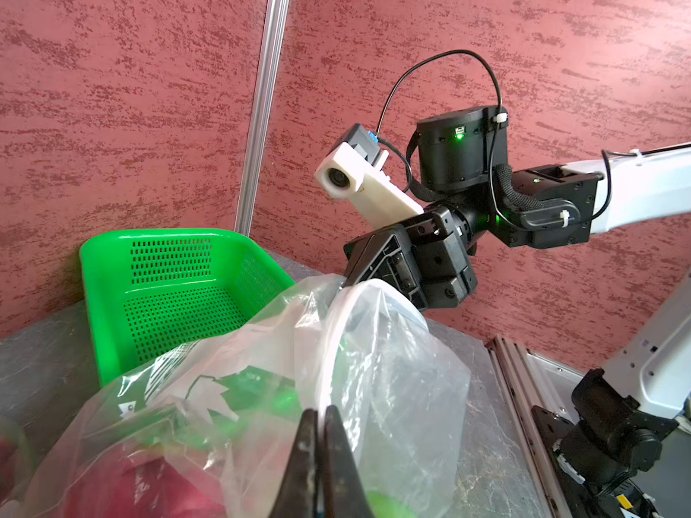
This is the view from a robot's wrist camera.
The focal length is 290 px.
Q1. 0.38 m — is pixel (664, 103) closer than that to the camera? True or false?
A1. False

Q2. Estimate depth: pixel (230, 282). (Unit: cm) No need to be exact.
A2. 56

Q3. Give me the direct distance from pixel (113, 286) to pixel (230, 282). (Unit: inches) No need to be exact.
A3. 7

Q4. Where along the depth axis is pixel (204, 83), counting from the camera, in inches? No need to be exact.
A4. 20

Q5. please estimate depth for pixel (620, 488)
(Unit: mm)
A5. 447

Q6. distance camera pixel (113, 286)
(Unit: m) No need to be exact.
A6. 0.42

